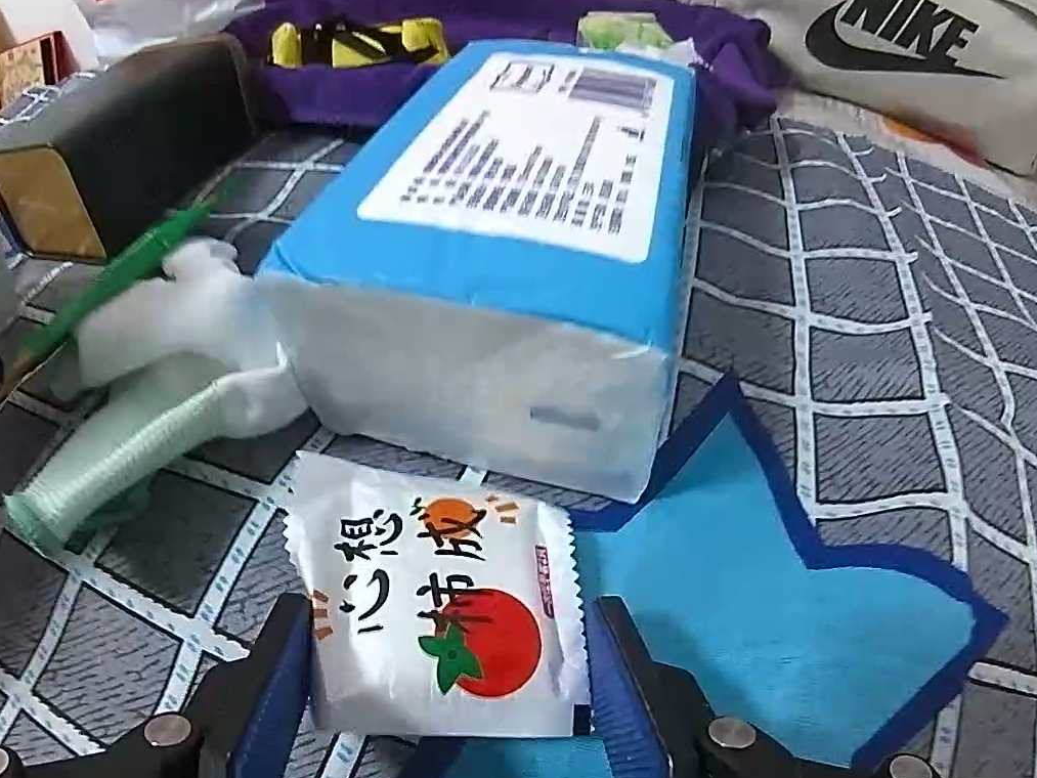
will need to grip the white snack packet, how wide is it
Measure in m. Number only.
0.054
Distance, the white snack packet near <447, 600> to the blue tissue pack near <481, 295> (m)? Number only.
0.058
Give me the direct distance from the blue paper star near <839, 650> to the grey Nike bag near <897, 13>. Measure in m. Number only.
0.390
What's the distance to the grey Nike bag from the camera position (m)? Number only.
0.245
